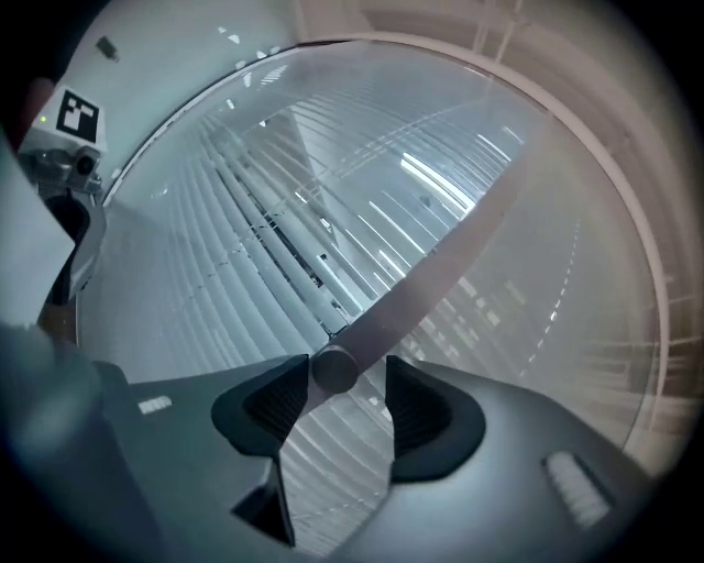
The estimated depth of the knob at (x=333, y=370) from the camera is 10.2 cm.
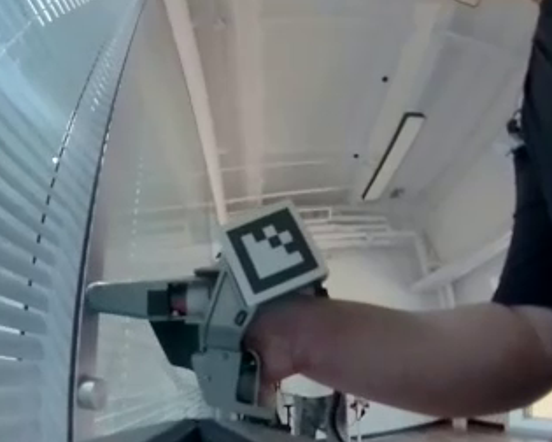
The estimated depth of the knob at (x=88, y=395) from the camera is 15.0 cm.
